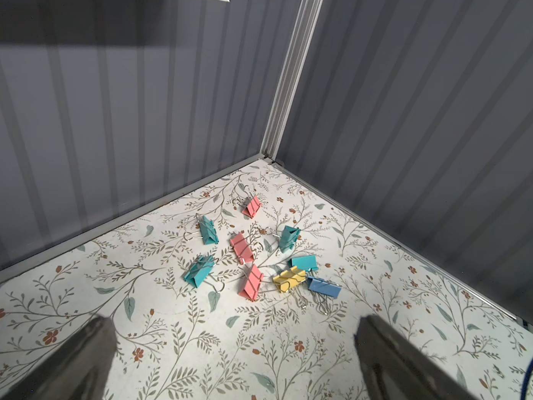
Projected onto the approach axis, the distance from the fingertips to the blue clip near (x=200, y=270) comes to 23.6 cm.
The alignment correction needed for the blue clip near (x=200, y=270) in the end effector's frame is 4.9 cm to the left and 20.5 cm down.
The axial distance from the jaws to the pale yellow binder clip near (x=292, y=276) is 24.3 cm.
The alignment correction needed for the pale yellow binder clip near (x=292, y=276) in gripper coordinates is 9.7 cm to the right and 22.4 cm down.
